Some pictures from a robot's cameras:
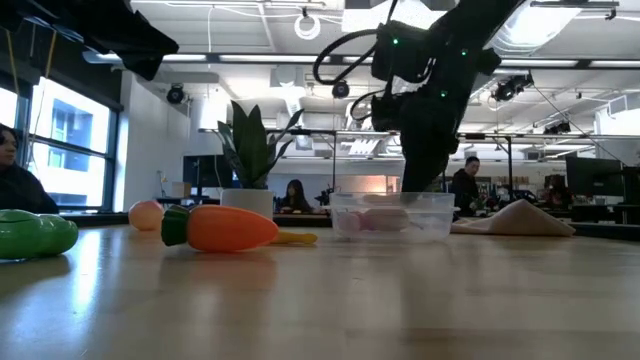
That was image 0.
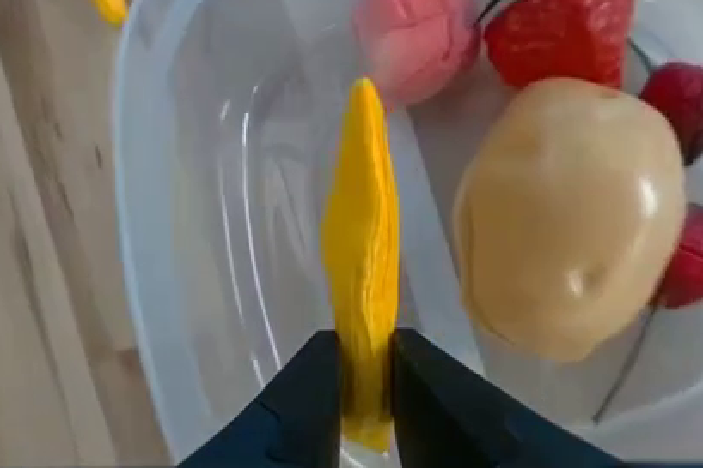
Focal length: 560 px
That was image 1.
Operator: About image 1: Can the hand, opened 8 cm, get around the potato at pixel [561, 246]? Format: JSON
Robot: {"value": true}
